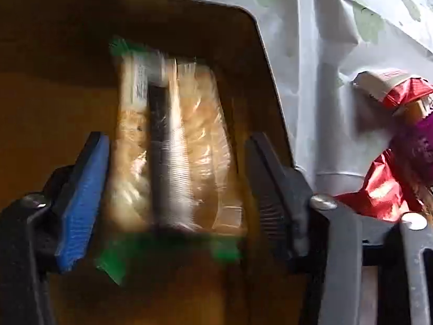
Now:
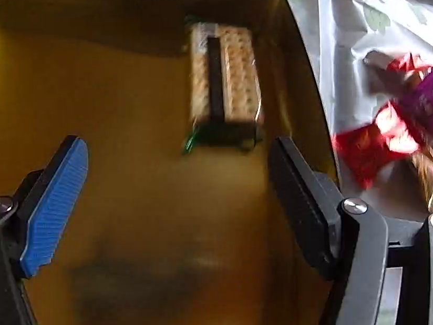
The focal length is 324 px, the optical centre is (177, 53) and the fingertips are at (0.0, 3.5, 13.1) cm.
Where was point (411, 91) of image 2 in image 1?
[407, 125]
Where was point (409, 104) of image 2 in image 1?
[403, 143]
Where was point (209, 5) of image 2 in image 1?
[151, 26]
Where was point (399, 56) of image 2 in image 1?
[397, 84]
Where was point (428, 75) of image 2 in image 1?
[431, 112]
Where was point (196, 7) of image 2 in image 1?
[131, 28]
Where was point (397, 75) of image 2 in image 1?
[393, 110]
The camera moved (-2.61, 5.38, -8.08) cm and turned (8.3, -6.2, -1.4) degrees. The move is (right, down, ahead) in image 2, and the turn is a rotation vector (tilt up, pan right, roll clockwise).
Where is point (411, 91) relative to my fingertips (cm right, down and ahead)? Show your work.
Same point in image 1: (407, 125)
Lens distortion: too large to triangulate
Depth ≈ 24.6 cm
Right of the camera ≈ 22.2 cm
Down from the camera ≈ 3.6 cm
Offset = (right, down, depth) - fingertips = (22.2, 3.6, 24.6) - (0.0, 3.5, 13.1) = (22.2, 0.1, 11.5) cm
Between the fingers? no
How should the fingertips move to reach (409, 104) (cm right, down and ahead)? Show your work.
Same point in image 1: (403, 143)
Lens distortion: too large to triangulate
Depth ≈ 24.3 cm
Right of the camera ≈ 21.8 cm
Down from the camera ≈ 4.8 cm
Offset = (right, down, depth) - fingertips = (21.8, 4.8, 24.3) - (0.0, 3.5, 13.1) = (21.8, 1.3, 11.2) cm
Between the fingers? no
